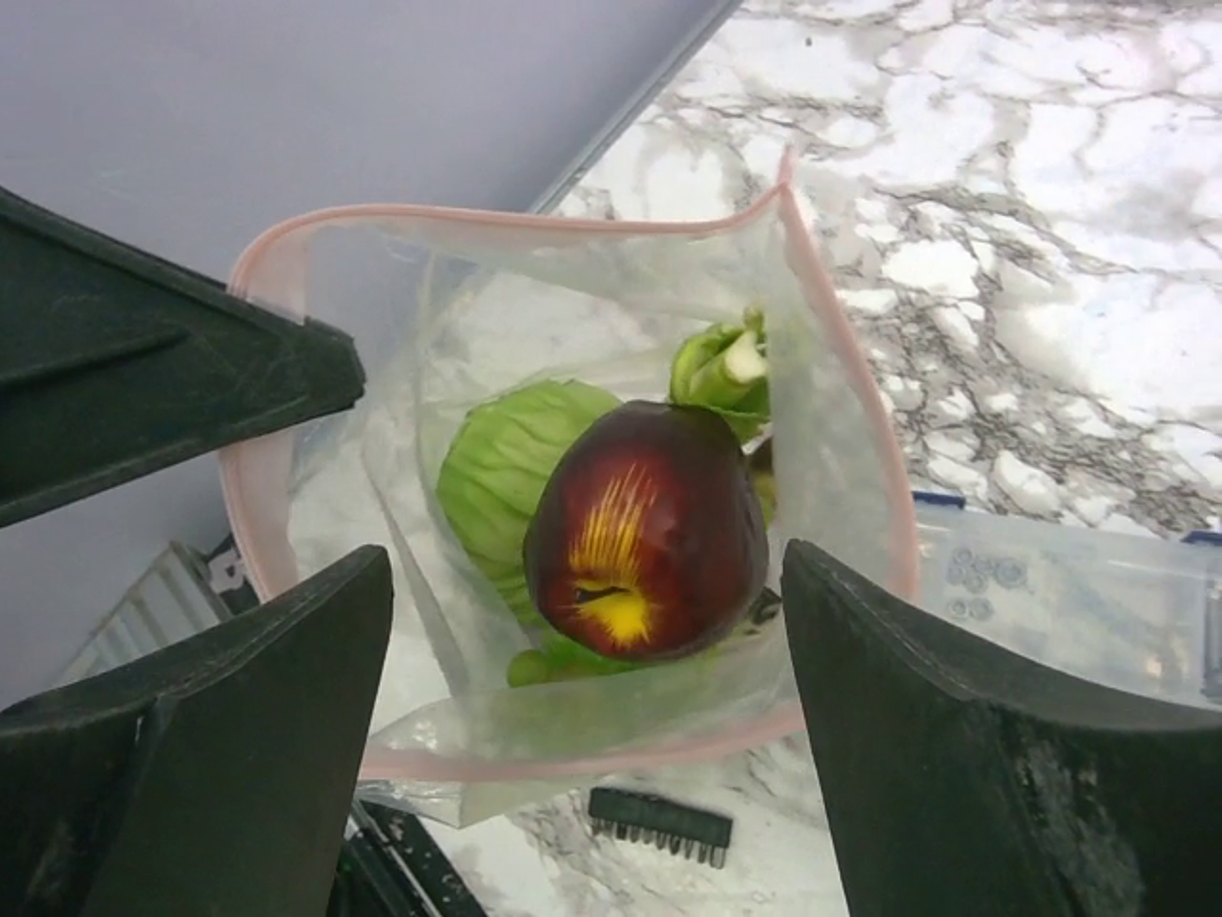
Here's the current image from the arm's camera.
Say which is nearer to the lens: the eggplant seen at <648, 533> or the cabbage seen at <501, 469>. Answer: the eggplant
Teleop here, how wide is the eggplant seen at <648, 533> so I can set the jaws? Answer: 7.1 centimeters
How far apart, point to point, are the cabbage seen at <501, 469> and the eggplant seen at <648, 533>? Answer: 9.2 centimeters
